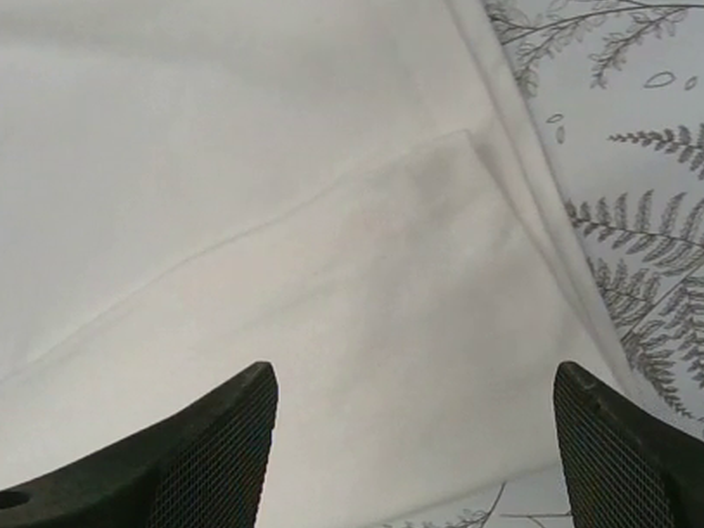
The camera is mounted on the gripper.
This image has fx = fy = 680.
distance between the surface at 146,87 and the surface at 632,255	188 mm
the surface at 146,87 distance from viewpoint	268 mm
the surface at 369,449 camera range	261 mm
the surface at 632,255 camera range	215 mm
depth to the surface at 407,450	256 mm
